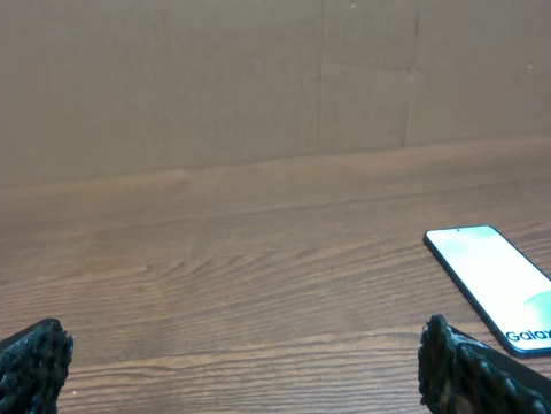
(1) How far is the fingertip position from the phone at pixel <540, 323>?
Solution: Roughly 30.2 centimetres
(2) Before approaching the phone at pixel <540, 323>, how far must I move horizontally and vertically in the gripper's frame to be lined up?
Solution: Right: 22.7 centimetres, down: 13.5 centimetres
